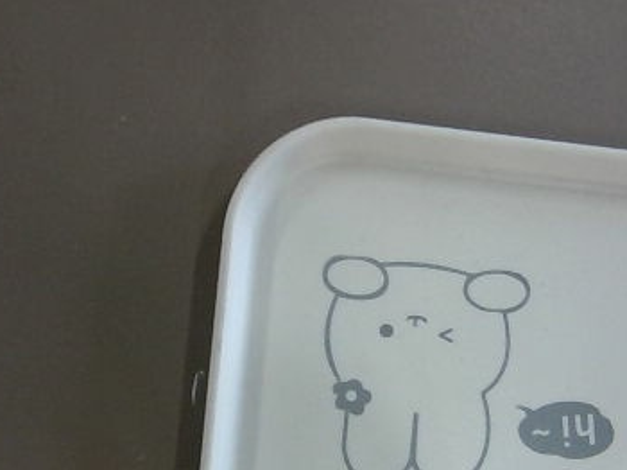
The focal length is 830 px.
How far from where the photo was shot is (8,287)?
22.2 centimetres

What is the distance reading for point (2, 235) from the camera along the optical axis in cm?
22.4

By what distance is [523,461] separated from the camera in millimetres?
237

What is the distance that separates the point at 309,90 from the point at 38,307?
0.317 feet

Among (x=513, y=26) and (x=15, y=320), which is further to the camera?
(x=513, y=26)

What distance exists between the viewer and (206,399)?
0.218m

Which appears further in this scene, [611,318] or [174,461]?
[611,318]

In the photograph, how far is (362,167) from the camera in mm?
238

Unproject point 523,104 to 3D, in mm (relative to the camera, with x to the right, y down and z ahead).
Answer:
(62, -38, 251)

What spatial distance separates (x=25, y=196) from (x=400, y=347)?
0.111 meters

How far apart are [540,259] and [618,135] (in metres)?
0.046

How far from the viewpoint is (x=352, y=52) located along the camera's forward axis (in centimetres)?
24.5

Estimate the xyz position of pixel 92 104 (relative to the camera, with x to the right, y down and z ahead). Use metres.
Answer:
(-0.061, -0.036, 0.232)

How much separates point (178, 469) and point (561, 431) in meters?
0.110

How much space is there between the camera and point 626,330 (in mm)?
246

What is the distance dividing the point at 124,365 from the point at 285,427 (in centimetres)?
4.8

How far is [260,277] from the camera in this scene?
23.0 cm

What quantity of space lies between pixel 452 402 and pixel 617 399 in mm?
50

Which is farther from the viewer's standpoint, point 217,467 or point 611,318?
point 611,318

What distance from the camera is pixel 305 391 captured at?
22.9 centimetres

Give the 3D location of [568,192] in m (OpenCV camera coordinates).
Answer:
(0.075, -0.012, 0.248)
